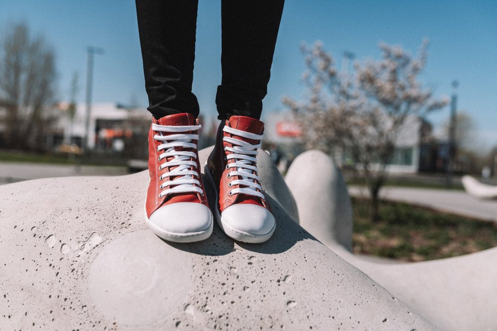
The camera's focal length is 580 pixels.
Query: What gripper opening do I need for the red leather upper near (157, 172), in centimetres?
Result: Around 7.9 cm across.
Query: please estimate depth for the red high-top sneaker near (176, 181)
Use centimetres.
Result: It's about 87.2 cm away.
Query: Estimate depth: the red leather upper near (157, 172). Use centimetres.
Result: The red leather upper near (157, 172) sits about 90.9 cm away.
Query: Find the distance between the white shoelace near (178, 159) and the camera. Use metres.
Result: Roughly 0.895 m from the viewpoint.
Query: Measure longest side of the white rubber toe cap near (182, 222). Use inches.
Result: 3.6 in end to end.
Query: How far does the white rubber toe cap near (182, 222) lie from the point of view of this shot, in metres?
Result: It's roughly 0.814 m from the lens.
